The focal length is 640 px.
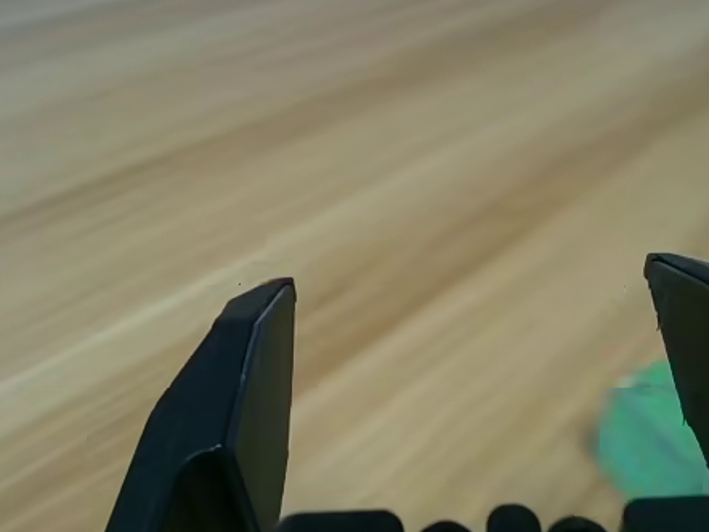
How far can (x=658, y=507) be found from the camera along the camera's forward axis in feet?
0.198

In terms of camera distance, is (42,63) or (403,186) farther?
(42,63)

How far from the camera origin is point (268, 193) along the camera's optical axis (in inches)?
14.40

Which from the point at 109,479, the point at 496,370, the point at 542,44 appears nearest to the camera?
the point at 109,479

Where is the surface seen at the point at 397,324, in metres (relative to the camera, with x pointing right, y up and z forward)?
(0.019, -0.026, 0.276)

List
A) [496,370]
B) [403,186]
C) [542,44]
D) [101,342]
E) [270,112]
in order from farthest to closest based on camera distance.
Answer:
[542,44] → [270,112] → [403,186] → [101,342] → [496,370]

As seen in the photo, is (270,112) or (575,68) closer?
(270,112)

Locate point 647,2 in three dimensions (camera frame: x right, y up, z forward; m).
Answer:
(0.294, 0.265, 0.612)

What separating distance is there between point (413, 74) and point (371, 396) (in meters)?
0.321

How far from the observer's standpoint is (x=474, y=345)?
263mm

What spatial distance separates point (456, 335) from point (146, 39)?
434 millimetres

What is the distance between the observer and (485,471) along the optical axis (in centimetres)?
21.5

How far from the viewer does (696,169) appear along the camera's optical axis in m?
0.363

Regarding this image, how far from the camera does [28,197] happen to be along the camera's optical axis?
1.205 ft

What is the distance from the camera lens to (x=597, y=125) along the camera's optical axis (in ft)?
1.354

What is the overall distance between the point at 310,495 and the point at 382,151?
0.792 ft

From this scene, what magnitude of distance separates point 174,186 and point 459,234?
0.558 feet

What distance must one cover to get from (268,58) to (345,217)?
0.777ft

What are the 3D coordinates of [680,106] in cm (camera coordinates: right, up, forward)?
(22.9, 11.2, 42.7)

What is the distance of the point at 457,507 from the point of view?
0.205 meters

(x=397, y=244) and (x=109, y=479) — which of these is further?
(x=397, y=244)

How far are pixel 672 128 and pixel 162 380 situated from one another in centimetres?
34.9

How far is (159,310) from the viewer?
29.2 cm
